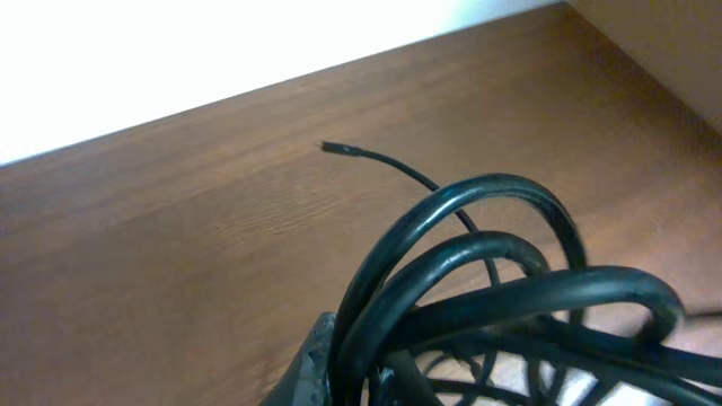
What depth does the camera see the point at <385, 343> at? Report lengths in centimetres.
7.4 centimetres
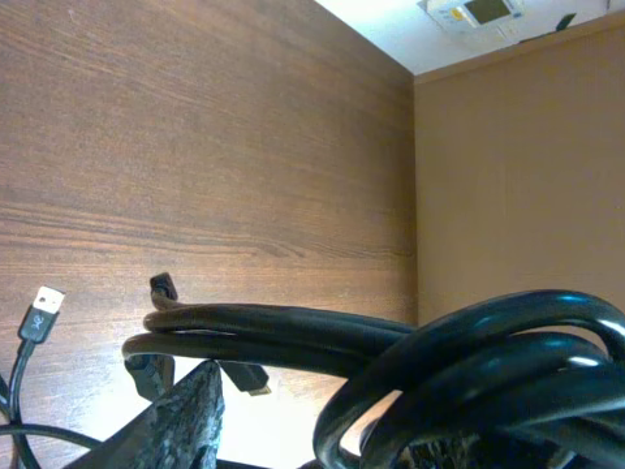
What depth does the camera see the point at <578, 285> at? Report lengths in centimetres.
72.3 centimetres
